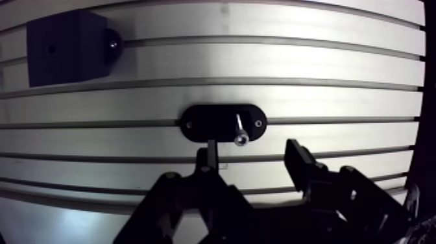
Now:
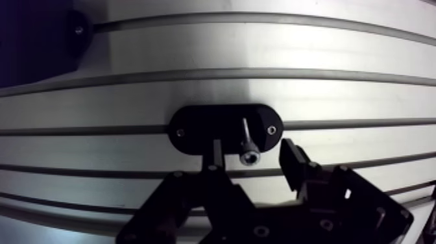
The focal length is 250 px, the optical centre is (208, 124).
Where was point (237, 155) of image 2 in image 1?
[232, 142]
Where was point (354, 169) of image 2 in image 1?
[328, 158]
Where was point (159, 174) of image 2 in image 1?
[171, 160]
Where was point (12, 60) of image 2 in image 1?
[64, 63]
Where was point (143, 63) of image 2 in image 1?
[162, 72]
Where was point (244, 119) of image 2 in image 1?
[237, 115]
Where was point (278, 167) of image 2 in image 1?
[264, 154]
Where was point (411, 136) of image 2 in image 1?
[378, 132]
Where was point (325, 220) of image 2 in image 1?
on the gripper
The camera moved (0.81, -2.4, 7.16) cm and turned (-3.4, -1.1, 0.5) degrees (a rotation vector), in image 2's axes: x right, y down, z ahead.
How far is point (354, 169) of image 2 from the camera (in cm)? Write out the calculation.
In image 1: (328, 158)
Lens distortion: too large to triangulate
Estimated depth ≈ 24.7 cm
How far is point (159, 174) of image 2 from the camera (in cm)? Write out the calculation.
In image 1: (171, 160)
Lens distortion: small
Corrected for the turn = (171, 160) rotated by (3.4, 1.1, -0.5) degrees = (176, 145)
Parallax in y = 145 − 174 = -29 px
Pixels from centre = 145 − 124 = 21 px
Depth = (focal length × move down − pixels from centre × move ahead) / parallax = (250 × (-2.4) − 21 × 7.16) / (-29) = (-600 − 150.36) / (-29) = -750.36 / (-29) = 25.9 cm
